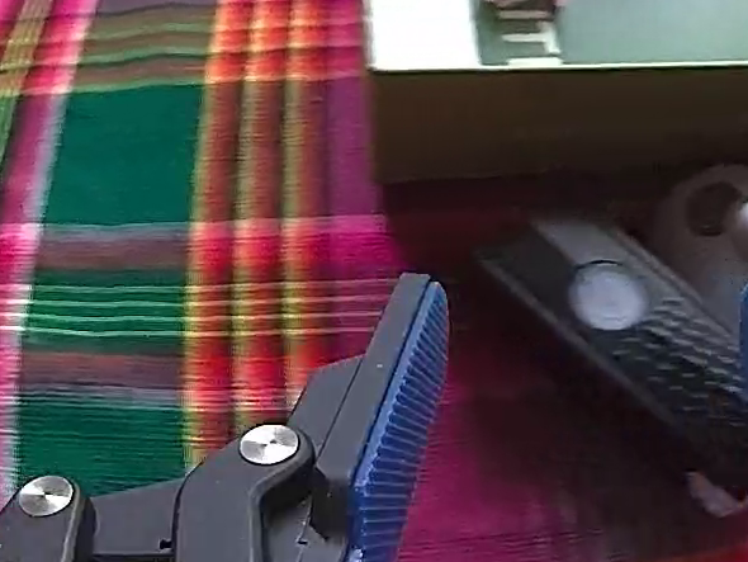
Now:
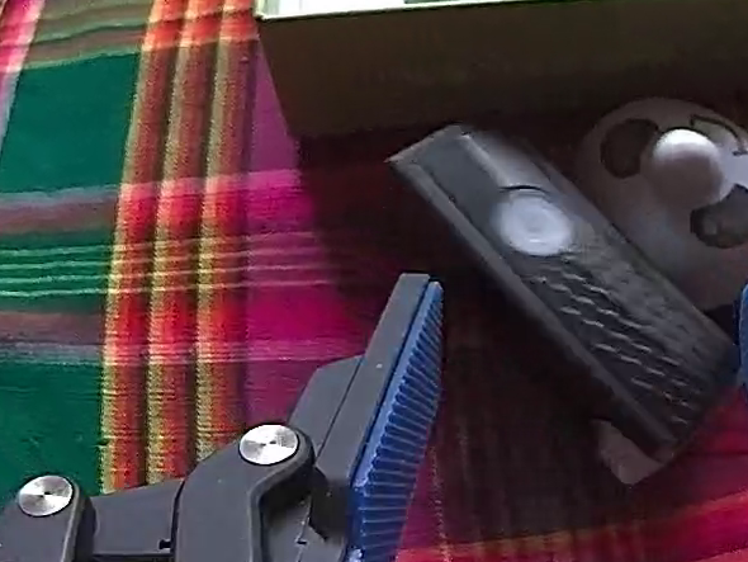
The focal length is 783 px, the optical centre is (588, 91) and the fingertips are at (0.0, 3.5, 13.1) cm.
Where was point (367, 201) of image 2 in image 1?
[452, 251]
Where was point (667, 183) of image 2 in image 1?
out of view
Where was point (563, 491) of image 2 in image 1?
[638, 525]
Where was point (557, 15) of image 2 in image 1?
[638, 82]
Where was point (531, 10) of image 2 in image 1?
[617, 77]
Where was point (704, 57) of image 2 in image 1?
out of view
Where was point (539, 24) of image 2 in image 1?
[622, 90]
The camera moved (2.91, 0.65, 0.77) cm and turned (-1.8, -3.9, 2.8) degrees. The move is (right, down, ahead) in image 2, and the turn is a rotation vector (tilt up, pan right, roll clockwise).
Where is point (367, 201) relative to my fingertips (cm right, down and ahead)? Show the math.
In image 1: (452, 251)
Lens distortion: small
Corrected for the turn = (452, 251) rotated by (1.8, 3.9, -2.8) degrees = (514, 229)
Parallax in x = 514 − 367 = 147 px
Pixels from centre = 514 − 588 = -74 px
Depth = (focal length × move right − pixels from centre × move ahead) / parallax = (783 × 2.91 − (-74) × 0.77) / 147 = (2278.53 − (-56.98)) / 147 = 2335.51 / 147 = 15.9 cm
Right of the camera = (x − centre x) × depth / focal length = (367 − 588) × 15.9 / 783 = -4.5 cm
Down from the camera = (y − centre y) × depth / focal length = (201 − 91) × 15.9 / 783 = 2.2 cm
Offset = (right, down, depth) − fingertips = (-4.5, 2.2, 15.9) − (0.0, 3.5, 13.1) = (-4.5, -1.3, 2.8) cm
Is that point where the fingertips would close? no
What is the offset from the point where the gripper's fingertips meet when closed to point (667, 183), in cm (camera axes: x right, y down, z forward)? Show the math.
In image 1: out of view, so can't triangulate
Depth ≈ 13.8 cm
Right of the camera = (x − centre x) × depth / focal length = (667 − 588) × 13.8 / 783 = 1.4 cm
Down from the camera = (y − centre y) × depth / focal length = (183 − 91) × 13.8 / 783 = 1.6 cm
Offset = (right, down, depth) − fingertips = (1.4, 1.6, 13.8) − (0.0, 3.5, 13.1) = (1.4, -1.9, 0.7) cm
Is that point where the fingertips would close? maybe
